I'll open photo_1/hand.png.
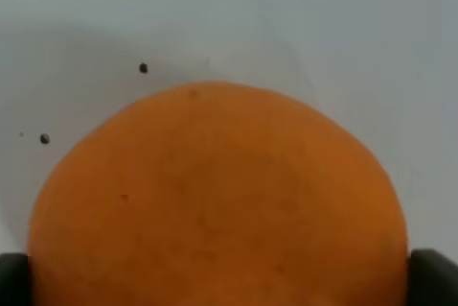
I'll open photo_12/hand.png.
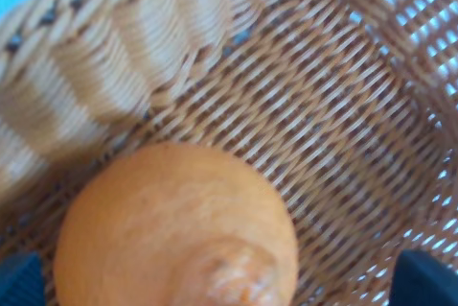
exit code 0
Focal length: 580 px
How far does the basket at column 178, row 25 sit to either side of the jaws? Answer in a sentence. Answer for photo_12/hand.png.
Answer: Laterally, the basket at column 178, row 25 lies away from the gripper tips by 0.4 inches to the left.
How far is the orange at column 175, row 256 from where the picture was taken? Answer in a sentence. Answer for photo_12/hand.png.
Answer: Relative to the camera, the orange at column 175, row 256 sits at a depth of 6.4 inches.
